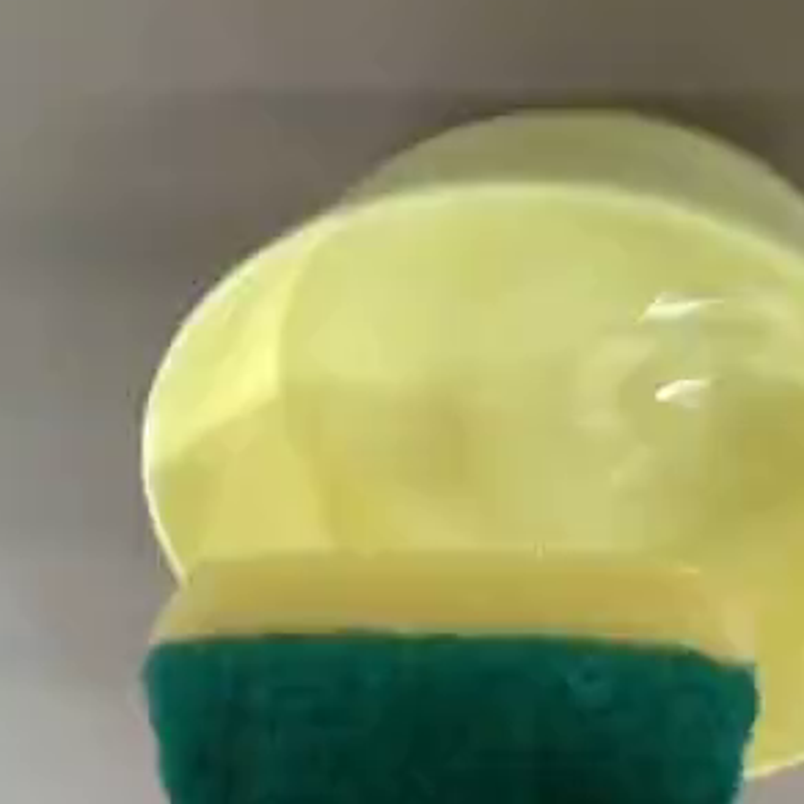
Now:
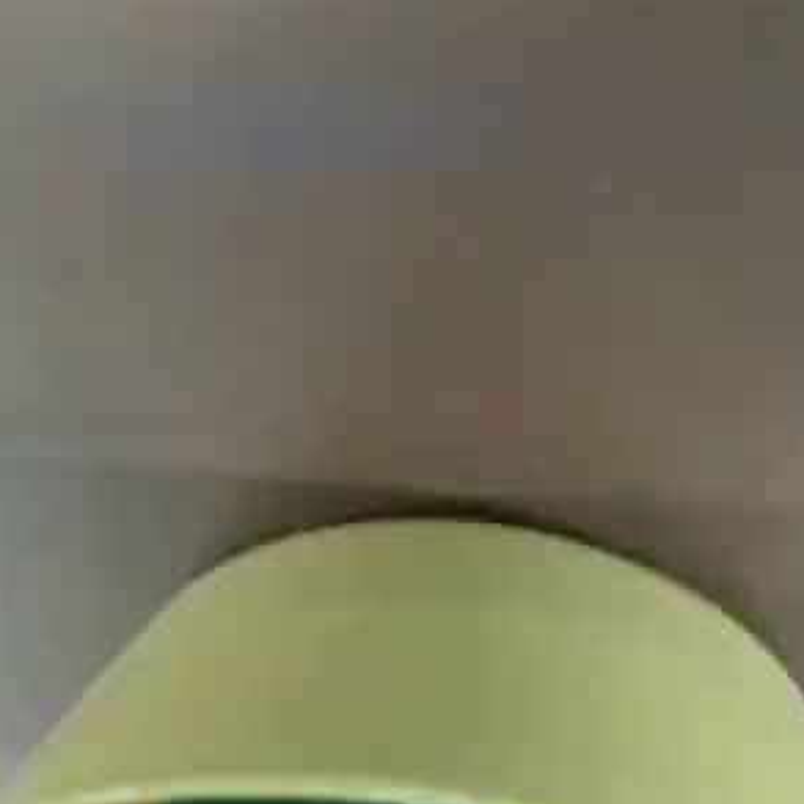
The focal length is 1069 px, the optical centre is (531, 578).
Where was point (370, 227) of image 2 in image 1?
out of view
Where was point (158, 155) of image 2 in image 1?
out of view
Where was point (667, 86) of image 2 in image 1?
out of view
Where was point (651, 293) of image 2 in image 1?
out of view
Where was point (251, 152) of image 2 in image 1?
out of view
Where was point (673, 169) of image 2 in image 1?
out of view
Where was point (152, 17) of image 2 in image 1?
out of view
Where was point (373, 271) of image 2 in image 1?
out of view
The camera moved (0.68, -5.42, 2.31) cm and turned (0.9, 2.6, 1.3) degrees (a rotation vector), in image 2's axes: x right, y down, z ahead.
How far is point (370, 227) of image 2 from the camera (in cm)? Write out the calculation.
Same point in image 1: out of view, so can't triangulate
Estimated depth ~ 10.0 cm
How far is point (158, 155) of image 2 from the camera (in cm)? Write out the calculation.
Same point in image 1: out of view, so can't triangulate
Estimated depth ~ 9.7 cm
